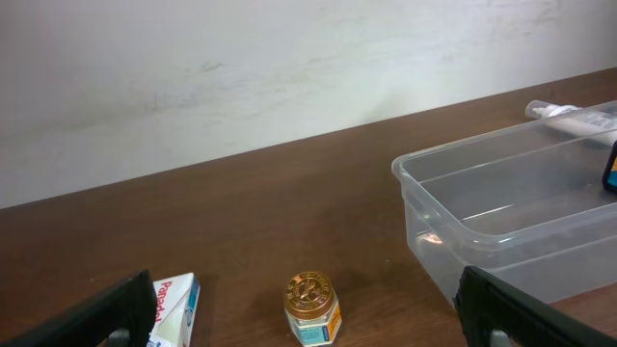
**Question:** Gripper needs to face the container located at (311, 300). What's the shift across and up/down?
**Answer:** 0.2 cm right, then 11.7 cm down

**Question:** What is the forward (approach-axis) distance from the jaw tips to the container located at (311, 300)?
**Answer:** approximately 9.9 cm

